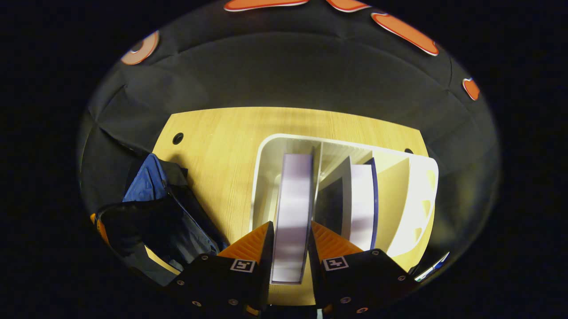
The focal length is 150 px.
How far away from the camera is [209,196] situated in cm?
34.3

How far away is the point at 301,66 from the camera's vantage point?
0.746 ft

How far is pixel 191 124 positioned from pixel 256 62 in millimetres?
348

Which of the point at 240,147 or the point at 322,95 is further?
the point at 240,147

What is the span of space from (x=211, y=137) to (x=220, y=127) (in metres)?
0.046

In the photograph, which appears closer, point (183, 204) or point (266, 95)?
point (183, 204)

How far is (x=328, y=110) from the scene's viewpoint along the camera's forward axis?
1.358 ft

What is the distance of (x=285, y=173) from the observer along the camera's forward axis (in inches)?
4.97

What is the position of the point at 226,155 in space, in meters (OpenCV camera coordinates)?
(-0.162, -0.027, 0.376)

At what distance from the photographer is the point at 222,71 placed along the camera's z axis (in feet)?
0.787

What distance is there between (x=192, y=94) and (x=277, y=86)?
26.3 cm

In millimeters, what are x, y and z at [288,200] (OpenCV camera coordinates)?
(3, 35, 119)

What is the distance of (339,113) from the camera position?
41.3 centimetres

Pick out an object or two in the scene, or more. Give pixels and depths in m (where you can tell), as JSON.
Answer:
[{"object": "upright white-paged book", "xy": [293, 212], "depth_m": 0.115}, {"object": "white plastic bookshelf", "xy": [266, 177]}]

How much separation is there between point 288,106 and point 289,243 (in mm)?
419

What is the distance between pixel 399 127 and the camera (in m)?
0.396

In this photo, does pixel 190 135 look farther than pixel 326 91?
Yes

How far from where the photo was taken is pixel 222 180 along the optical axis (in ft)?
1.166
